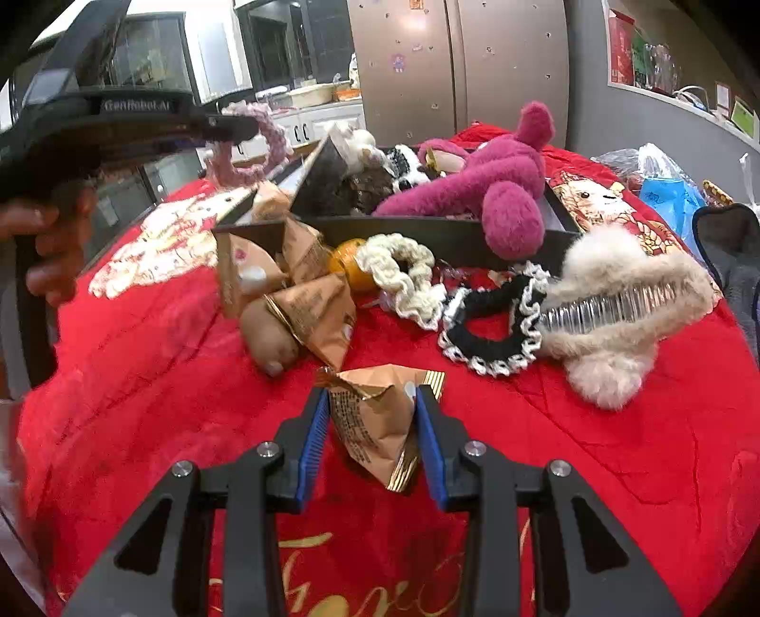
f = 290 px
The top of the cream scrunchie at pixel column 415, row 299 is 3.9 cm above the table.
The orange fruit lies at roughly 19.1 cm from the camera.
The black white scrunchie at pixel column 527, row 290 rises 3.9 cm from the table.
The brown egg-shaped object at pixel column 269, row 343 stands 2.5 cm high.
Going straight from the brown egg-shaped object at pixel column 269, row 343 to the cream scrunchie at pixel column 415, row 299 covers 8.4 cm.
